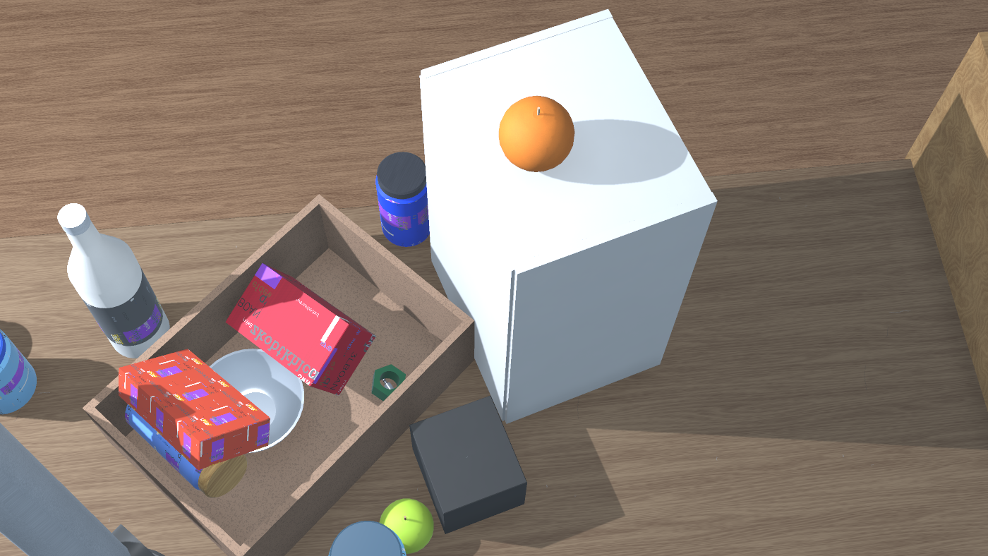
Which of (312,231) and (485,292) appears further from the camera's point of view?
(312,231)

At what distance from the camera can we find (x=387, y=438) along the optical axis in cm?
148.8

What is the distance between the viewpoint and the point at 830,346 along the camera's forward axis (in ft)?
5.219

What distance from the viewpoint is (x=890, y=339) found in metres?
1.596

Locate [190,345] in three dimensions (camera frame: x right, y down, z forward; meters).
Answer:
(-0.369, 0.082, 1.501)

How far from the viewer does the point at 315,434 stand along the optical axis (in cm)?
152.4

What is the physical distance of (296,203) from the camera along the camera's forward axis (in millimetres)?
2629

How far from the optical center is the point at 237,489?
1491mm

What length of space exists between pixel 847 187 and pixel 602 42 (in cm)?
56.6

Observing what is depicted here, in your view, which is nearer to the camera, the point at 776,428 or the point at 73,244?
the point at 73,244

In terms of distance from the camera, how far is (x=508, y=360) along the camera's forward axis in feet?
4.489

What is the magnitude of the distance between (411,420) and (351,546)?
0.238 meters

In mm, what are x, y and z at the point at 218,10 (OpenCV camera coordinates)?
(-636, -618, 2855)

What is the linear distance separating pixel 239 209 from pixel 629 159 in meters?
1.549

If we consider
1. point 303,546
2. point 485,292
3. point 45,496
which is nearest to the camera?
point 45,496

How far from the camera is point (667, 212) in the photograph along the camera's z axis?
47.22 inches

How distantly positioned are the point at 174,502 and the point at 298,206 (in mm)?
1256

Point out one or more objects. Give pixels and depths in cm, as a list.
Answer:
- bottle [112,285]: 140.0 cm
